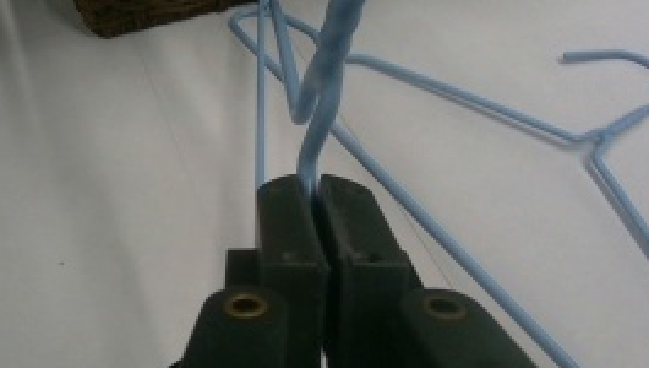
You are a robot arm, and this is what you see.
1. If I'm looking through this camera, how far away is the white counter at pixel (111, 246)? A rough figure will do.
24 centimetres
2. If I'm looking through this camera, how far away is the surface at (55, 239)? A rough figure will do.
24 centimetres
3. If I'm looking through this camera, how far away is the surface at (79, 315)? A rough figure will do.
22 centimetres
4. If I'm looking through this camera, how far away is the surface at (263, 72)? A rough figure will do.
31 centimetres
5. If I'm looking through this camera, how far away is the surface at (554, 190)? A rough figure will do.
29 centimetres
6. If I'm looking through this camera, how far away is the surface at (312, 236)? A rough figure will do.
8 centimetres
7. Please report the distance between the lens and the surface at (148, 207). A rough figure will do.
25 centimetres
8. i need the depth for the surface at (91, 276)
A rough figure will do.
23 centimetres
